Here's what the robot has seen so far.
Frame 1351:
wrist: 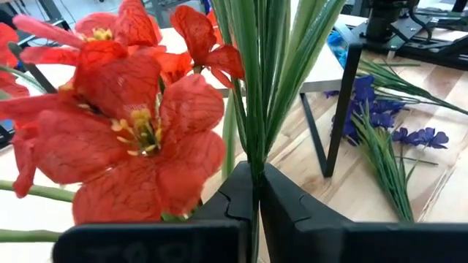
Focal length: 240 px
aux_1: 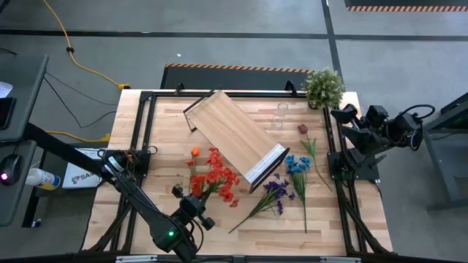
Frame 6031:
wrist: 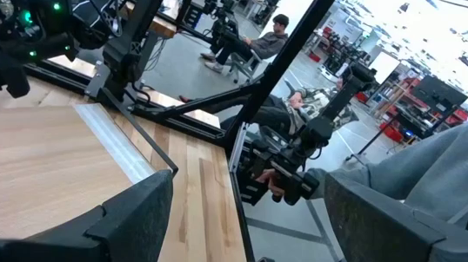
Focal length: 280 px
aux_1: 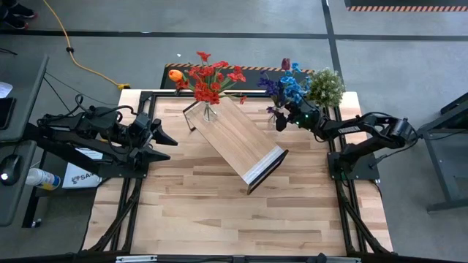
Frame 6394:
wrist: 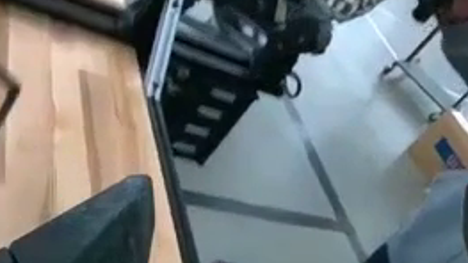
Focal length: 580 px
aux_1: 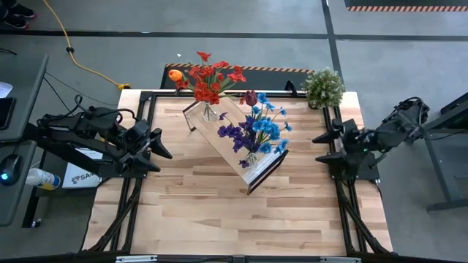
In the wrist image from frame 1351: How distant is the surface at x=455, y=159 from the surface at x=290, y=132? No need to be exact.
22 cm
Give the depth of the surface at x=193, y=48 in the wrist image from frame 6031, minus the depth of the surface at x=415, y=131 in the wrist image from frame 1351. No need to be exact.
408 cm
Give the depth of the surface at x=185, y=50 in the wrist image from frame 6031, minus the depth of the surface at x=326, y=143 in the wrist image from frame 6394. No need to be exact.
106 cm
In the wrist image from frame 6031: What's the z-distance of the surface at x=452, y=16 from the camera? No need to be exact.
411 cm
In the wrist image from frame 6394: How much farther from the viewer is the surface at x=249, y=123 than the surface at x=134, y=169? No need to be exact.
216 cm
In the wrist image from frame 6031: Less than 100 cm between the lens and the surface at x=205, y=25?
Nope
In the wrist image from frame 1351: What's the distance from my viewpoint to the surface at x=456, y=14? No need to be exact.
187 cm
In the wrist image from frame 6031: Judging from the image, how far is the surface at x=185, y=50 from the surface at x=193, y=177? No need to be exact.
379 cm
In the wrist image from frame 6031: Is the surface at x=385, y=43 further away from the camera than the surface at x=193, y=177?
Yep
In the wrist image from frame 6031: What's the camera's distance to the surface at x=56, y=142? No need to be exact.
37 cm
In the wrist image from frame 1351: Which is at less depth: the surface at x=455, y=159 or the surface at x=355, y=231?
The surface at x=355, y=231
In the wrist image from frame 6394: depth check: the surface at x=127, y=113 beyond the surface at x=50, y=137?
Yep
